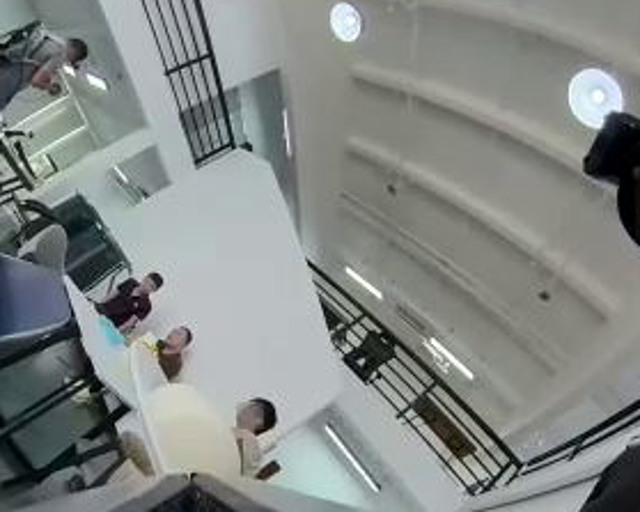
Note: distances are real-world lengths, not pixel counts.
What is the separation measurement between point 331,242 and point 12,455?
24.371 ft

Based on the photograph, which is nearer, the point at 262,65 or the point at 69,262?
the point at 69,262

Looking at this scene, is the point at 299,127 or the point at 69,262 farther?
the point at 299,127

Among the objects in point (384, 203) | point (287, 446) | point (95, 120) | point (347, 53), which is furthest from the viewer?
point (384, 203)

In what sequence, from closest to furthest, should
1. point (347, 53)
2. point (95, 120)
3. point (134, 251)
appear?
1. point (134, 251)
2. point (95, 120)
3. point (347, 53)

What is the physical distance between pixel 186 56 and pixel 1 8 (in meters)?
3.50

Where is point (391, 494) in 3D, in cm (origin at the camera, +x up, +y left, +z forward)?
(-299.4, -112.5, 411.1)

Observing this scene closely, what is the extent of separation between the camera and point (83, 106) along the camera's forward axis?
4978mm

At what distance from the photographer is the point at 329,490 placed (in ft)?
13.27

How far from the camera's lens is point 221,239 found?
3.90 meters

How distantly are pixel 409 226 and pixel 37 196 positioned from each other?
20.280 feet

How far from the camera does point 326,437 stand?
447.8 centimetres

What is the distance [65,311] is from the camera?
0.71 metres

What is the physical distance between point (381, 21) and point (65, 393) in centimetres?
612.7

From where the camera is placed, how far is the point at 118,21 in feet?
11.40

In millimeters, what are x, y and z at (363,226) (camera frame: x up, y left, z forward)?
(616, -905, 7593)

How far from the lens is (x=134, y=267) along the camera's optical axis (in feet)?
11.40

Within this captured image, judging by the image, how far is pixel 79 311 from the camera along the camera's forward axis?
1208mm

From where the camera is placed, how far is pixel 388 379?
4696 millimetres

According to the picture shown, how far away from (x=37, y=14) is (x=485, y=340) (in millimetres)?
9778

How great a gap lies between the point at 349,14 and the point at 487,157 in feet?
8.88

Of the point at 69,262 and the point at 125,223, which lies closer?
the point at 69,262

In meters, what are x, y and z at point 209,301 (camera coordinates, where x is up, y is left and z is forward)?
(-0.456, 1.081, 3.351)
